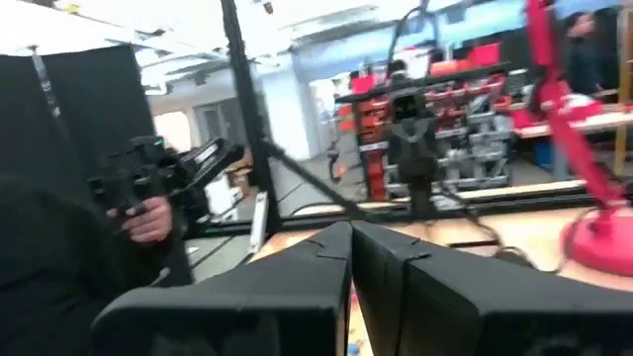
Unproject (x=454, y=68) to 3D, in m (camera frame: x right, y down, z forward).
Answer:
(0.928, -0.746, 2.149)

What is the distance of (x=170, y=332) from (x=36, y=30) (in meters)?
3.806

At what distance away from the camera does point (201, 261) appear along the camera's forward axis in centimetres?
280.0

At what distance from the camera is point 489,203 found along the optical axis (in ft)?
2.227

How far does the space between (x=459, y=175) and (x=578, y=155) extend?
186.2 centimetres

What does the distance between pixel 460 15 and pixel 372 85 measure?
6.321ft

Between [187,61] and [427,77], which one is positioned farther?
[187,61]

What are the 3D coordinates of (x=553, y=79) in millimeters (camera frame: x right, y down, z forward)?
(258, -108, 344)

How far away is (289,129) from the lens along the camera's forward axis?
4.148 m

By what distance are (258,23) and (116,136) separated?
2678mm

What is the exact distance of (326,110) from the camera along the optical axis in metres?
4.045

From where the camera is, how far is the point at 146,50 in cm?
364.3

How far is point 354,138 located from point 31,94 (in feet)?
6.759

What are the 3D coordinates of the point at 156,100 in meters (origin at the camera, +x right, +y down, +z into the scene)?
(-1.931, -0.939, 3.797)

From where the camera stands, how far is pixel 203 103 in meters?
3.936

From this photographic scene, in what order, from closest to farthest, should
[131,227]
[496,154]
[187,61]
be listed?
[131,227]
[496,154]
[187,61]

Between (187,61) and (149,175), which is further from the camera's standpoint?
(187,61)

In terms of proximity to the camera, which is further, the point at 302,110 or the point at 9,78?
the point at 302,110

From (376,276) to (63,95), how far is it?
213.8 centimetres

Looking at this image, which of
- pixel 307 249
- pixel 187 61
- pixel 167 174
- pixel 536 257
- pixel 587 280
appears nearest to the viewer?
pixel 307 249

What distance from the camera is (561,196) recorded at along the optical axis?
0.637 meters

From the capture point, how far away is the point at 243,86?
74.1 centimetres

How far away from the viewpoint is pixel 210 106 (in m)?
3.956
